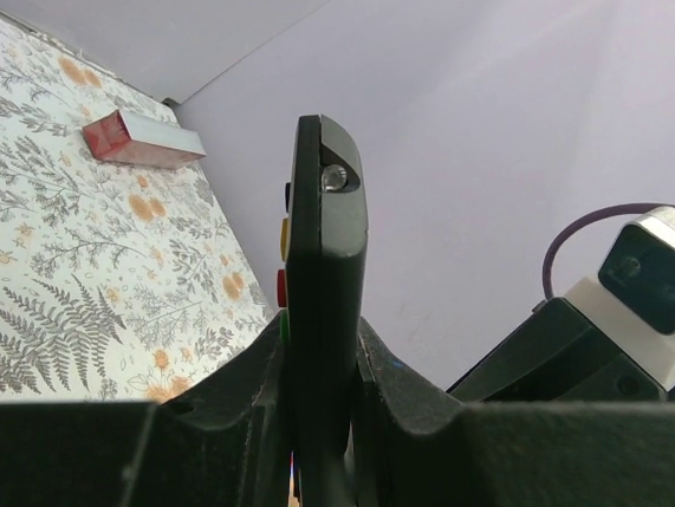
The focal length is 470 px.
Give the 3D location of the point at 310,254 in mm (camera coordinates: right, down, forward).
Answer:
(-4, 0, 72)

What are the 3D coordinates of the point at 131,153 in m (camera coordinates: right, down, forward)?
(-0.254, -0.124, 0.568)

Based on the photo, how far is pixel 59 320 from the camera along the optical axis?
0.37 meters

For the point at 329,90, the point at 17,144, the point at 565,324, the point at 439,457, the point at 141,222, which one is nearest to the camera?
the point at 439,457

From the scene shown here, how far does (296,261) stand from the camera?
0.240 feet

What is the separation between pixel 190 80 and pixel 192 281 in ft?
1.45

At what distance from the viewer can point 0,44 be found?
1.596ft

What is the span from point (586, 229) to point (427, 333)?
30.2 centimetres

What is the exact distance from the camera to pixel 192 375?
49.9 centimetres

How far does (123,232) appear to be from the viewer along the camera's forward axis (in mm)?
518

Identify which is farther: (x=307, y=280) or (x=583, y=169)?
(x=583, y=169)

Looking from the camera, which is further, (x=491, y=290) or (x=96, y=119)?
(x=491, y=290)

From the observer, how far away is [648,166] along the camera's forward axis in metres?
0.71

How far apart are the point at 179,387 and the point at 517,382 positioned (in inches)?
14.66

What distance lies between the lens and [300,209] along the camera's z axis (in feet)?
0.26

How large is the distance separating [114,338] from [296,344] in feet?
1.30

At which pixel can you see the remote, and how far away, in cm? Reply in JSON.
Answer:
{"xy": [323, 252], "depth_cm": 7.2}

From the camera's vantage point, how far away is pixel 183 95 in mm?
877
